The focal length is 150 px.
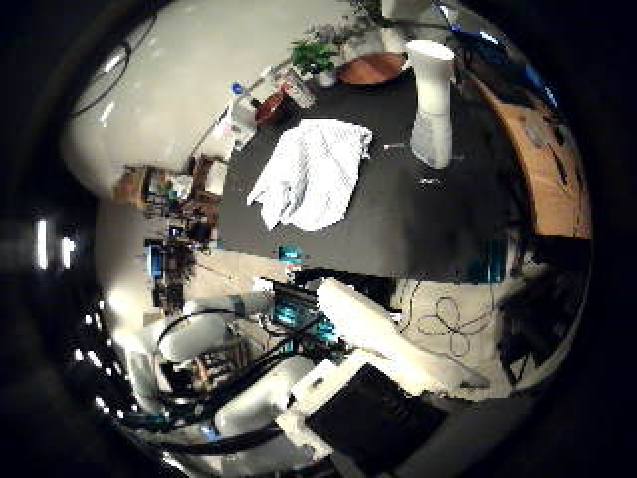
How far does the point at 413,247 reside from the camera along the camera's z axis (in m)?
0.285

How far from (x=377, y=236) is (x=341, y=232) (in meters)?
0.091

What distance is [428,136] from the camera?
0.621ft

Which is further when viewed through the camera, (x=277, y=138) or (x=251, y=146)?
(x=251, y=146)

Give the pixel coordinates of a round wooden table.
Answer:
(371, 66)

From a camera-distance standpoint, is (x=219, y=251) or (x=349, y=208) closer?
(x=349, y=208)

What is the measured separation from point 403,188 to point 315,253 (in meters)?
0.278

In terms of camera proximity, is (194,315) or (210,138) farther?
(210,138)

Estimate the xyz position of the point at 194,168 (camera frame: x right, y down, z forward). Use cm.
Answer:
(-132.7, -73.4, 125.1)

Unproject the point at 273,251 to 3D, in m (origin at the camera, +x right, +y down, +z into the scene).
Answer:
(-0.147, 0.056, 0.508)

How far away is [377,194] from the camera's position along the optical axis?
1.109 ft

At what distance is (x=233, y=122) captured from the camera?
0.557 metres

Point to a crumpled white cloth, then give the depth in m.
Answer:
(311,172), 0.426 m

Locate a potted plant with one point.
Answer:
(315, 56)

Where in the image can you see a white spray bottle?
(432, 100)

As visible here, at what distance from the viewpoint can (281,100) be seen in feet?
1.509

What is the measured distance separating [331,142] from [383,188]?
17.5 cm

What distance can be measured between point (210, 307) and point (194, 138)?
59.20 inches

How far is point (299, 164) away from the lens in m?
0.407

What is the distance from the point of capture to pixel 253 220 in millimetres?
584

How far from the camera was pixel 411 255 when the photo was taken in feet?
0.935
